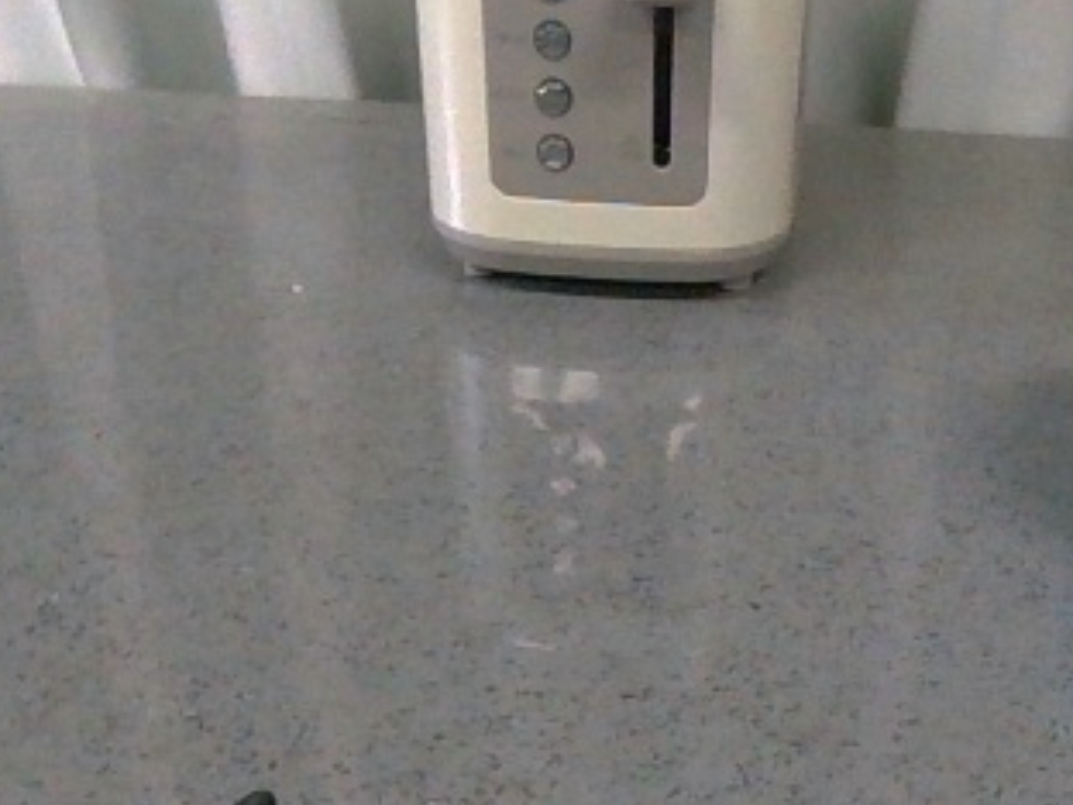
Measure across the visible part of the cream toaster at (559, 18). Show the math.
Actual span ~ 14.2 cm
Edge pixels: (417, 18), (803, 18)
Span in pixels = 803 - 417 = 386 px
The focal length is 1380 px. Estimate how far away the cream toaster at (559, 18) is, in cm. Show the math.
Depth = focal length * actual span / span in pixels = 1380 * 14.2 / 386 = 50.8 cm
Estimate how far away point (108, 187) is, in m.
0.663
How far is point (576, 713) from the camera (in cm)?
33.7
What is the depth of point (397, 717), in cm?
33.3
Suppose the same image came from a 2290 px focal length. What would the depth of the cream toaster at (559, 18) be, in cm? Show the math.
Depth = focal length * actual span / span in pixels = 2290 * 14.2 / 386 = 84.2 cm
